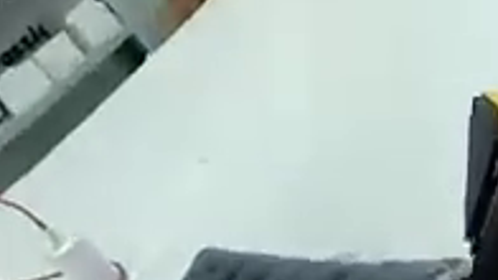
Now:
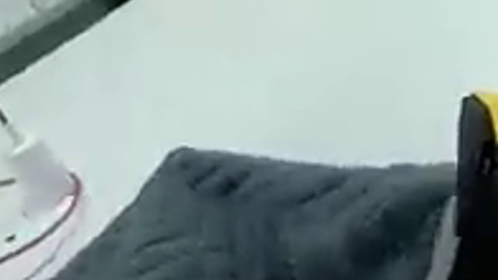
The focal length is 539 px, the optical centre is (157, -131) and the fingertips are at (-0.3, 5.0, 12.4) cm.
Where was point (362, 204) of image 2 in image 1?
out of view
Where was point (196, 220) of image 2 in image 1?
out of view
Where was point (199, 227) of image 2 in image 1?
out of view
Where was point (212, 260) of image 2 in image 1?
out of view
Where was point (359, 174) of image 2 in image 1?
[357, 270]
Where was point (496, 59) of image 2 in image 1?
out of view
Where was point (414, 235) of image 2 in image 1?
out of view
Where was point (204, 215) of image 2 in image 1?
out of view
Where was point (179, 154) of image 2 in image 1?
[205, 255]
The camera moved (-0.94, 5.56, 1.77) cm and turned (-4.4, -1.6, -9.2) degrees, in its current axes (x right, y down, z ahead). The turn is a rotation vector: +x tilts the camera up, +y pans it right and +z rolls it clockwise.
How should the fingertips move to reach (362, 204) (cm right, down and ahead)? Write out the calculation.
Match in image 1: out of view, so can't triangulate
Estimated depth ≈ 13.2 cm
Right of the camera ≈ 6.2 cm
Down from the camera ≈ 10.2 cm
Offset = (right, down, depth) - fingertips = (6.2, 10.2, 13.2) - (-0.3, 5.0, 12.4) = (6.5, 5.2, 0.8) cm
Between the fingers? no
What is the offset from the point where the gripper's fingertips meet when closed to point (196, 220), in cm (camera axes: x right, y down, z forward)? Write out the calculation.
Match in image 1: out of view, so can't triangulate
Estimated depth ≈ 17.5 cm
Right of the camera ≈ 1.5 cm
Down from the camera ≈ 13.5 cm
Offset = (right, down, depth) - fingertips = (1.5, 13.5, 17.5) - (-0.3, 5.0, 12.4) = (1.8, 8.5, 5.1) cm
Between the fingers? no
